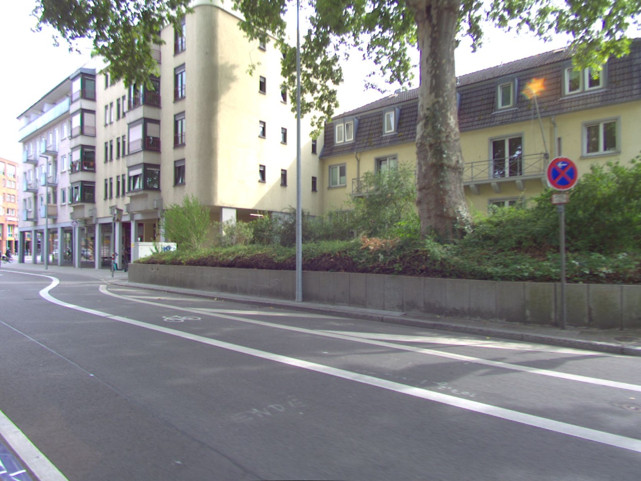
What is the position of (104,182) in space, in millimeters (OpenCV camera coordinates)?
(-15822, -4106, 28517)

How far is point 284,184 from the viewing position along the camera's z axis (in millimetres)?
25576

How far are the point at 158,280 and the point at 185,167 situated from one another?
8025mm

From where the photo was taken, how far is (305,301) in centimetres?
1103

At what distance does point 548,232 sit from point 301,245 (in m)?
6.99

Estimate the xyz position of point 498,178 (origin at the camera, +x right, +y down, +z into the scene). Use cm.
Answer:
(893, -300, 2054)

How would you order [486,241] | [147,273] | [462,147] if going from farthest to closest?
1. [147,273]
2. [462,147]
3. [486,241]

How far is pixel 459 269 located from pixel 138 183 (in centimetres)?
2134

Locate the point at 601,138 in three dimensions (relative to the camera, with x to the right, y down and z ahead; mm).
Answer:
(14120, -5014, 20848)

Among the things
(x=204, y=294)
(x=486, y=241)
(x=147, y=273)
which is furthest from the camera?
(x=147, y=273)

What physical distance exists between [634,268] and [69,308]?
12.6 m

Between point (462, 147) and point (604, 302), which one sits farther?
point (462, 147)

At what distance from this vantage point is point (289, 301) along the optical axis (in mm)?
11151

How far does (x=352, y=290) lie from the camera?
10.1 m

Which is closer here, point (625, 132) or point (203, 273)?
point (203, 273)

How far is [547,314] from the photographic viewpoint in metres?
7.66

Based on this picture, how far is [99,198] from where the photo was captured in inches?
1141

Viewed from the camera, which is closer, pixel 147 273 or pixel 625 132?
pixel 147 273

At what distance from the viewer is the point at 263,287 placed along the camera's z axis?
12.2 m

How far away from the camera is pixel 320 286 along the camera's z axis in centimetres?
1078

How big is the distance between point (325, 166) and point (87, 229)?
1988 centimetres

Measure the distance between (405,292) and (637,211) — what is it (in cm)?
465

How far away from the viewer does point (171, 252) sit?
16.4 meters
